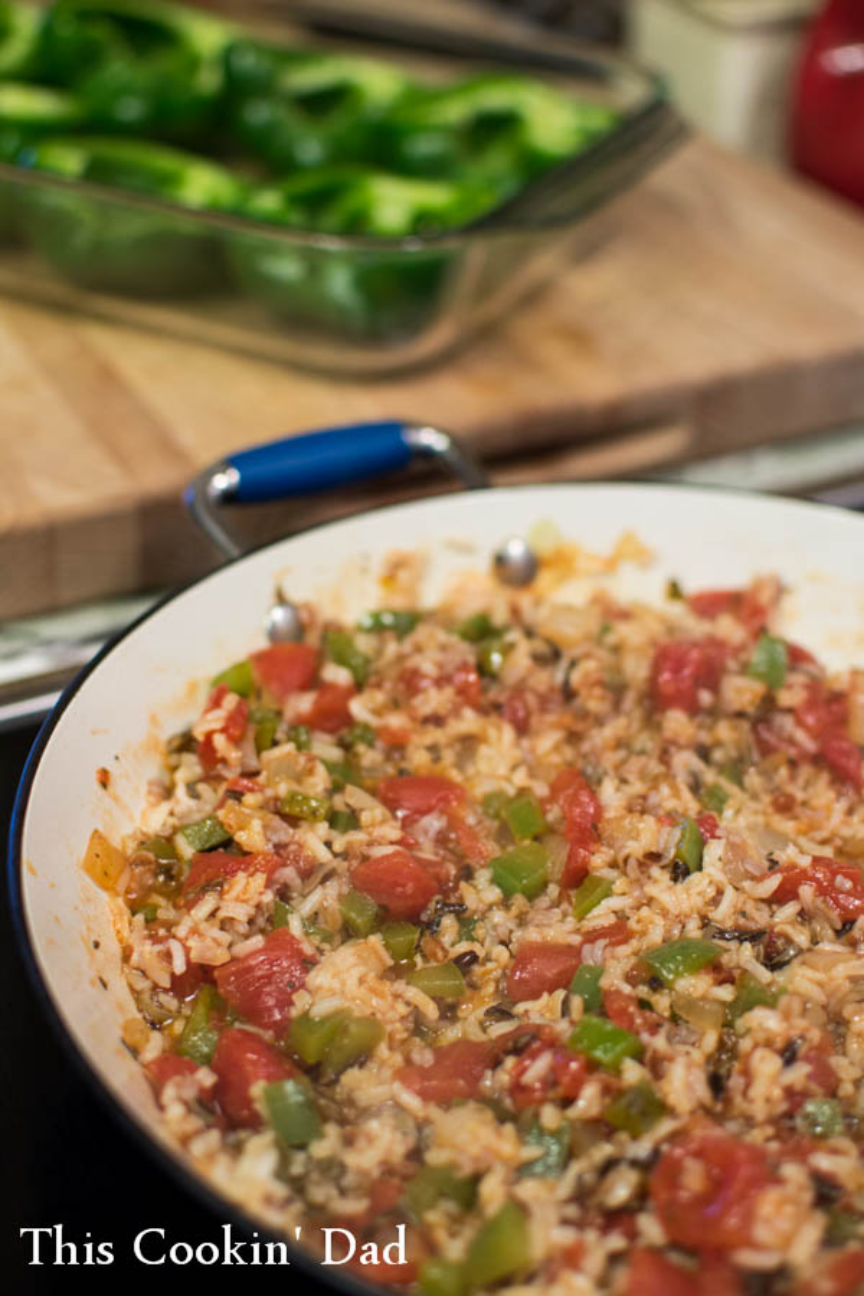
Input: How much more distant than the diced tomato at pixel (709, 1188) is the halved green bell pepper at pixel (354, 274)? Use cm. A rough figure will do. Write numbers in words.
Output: Twenty-one centimetres
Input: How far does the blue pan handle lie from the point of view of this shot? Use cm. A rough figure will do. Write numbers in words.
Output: Sixty-two centimetres
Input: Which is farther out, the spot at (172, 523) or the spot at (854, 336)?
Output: The spot at (854, 336)
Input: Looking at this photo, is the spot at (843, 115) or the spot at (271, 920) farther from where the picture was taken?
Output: The spot at (843, 115)
